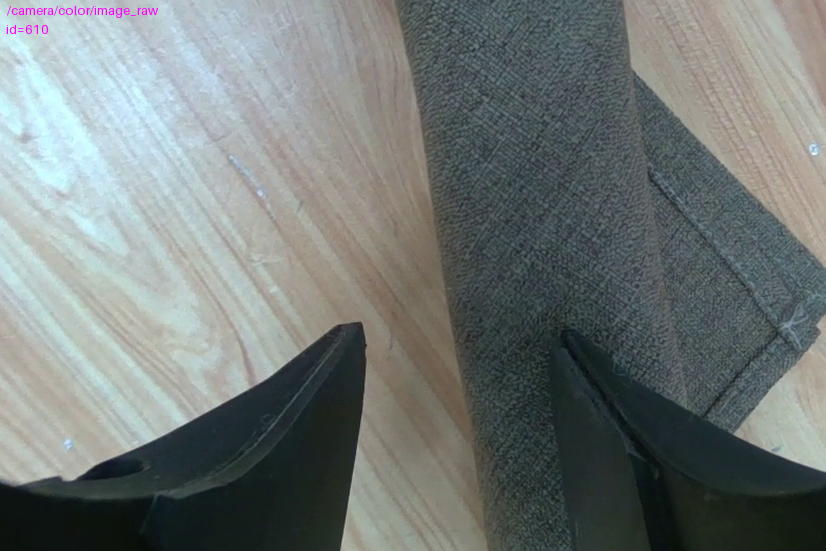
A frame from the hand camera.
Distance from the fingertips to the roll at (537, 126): 5.0 cm.
